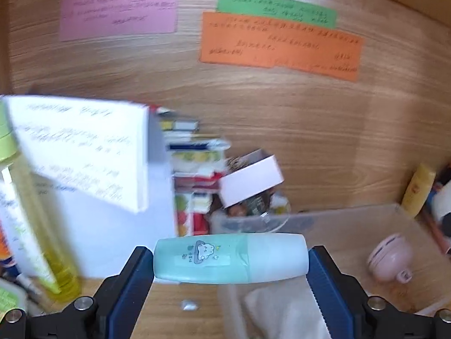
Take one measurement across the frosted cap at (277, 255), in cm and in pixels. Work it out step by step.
Physical size ≈ 2.0 cm
Opposite edges: (277, 233), (279, 280)
Apparent size = √((279 - 277)² + (280 - 233)²) = 47 px
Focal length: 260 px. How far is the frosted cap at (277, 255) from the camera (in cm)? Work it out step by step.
Depth = focal length × physical size / apparent size = 260 × 2.0 / 47 = 11.1 cm
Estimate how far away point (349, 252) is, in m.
0.333
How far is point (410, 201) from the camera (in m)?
0.390
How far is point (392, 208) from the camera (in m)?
0.309
